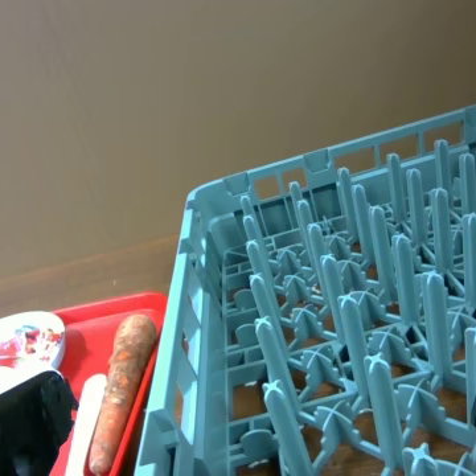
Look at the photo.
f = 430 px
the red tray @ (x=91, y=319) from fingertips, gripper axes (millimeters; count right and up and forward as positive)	[-204, -214, 327]
